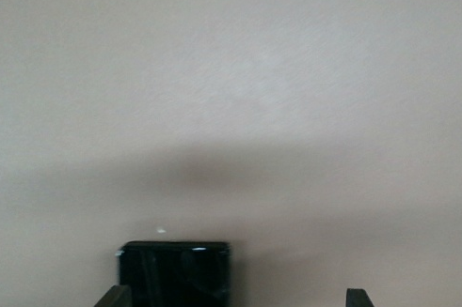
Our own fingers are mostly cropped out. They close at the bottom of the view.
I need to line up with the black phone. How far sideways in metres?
0.043 meters left

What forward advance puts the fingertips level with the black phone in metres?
0.065 meters

